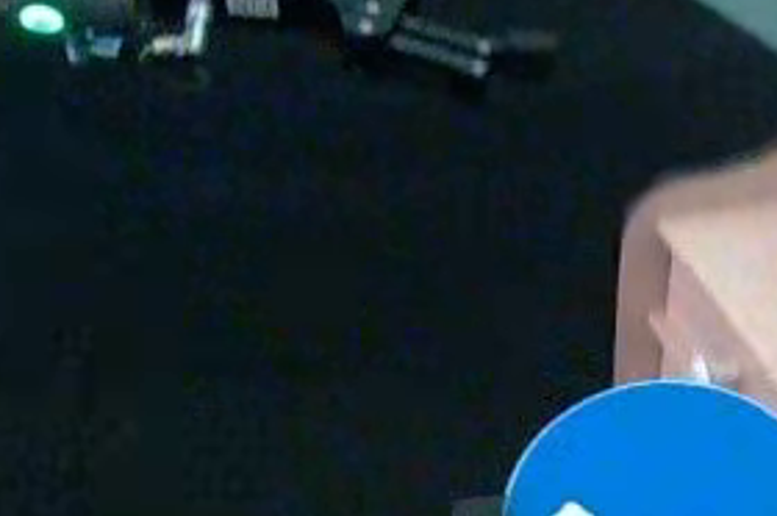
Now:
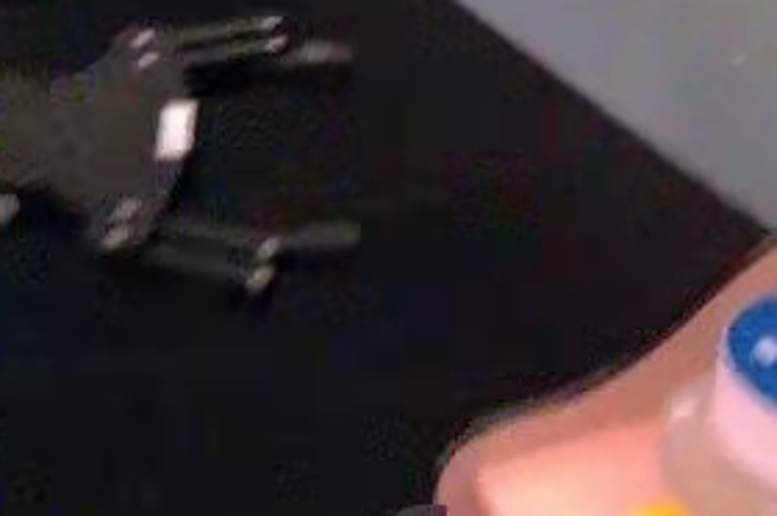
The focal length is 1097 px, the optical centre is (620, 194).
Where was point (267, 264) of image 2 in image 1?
[485, 59]
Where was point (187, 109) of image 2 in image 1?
out of view
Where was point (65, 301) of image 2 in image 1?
[267, 142]
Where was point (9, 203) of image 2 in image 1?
[275, 3]
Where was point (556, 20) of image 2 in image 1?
out of view
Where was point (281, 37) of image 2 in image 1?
out of view
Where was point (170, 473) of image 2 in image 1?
[369, 270]
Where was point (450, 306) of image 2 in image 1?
[599, 164]
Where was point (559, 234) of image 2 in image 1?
[693, 115]
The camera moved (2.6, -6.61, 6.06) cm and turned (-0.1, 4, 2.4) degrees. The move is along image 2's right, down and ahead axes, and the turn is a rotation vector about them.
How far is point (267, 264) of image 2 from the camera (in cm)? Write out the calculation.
Match in image 1: (485, 59)
Lens distortion: small
Without the rotation = (485, 59) rotated by (0.1, -4, -2.4) degrees = (401, 63)
Disparity in y = 63 - 264 = -201 px
Pixels from centre = 63 - 194 = -131 px
Depth = (focal length * move down - pixels from centre * move ahead) / disparity = (1097 * (-6.61) - (-131) * 6.06) / (-201) = (-7251.17 - (-793.86)) / (-201) = -6457.31 / (-201) = 32.1 cm
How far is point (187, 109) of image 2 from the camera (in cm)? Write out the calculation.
Match in image 1: out of view, so can't triangulate
Depth by eye: about 34.7 cm
